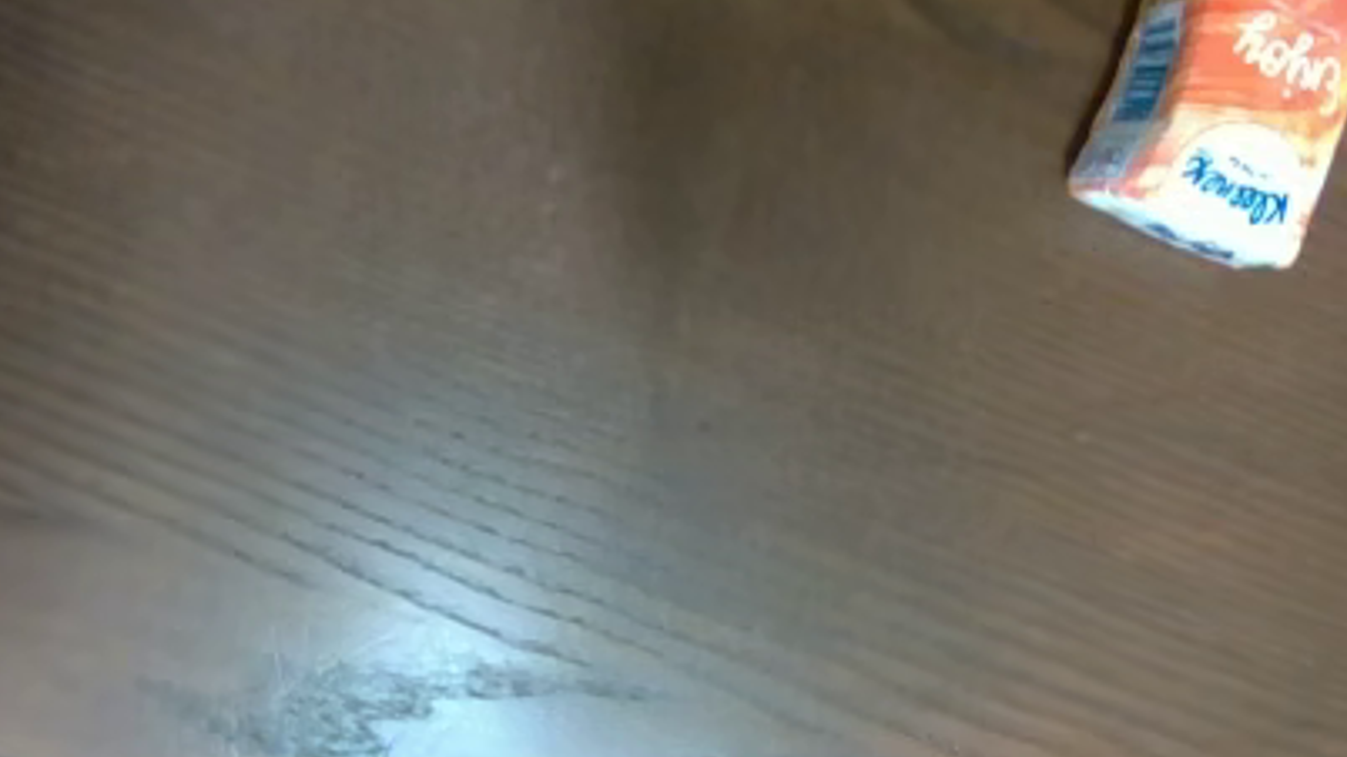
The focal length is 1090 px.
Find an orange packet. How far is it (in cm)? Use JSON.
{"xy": [1207, 159], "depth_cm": 25.1}
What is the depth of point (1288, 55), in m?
0.25
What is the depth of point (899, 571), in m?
0.29
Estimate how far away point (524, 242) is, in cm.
26.3
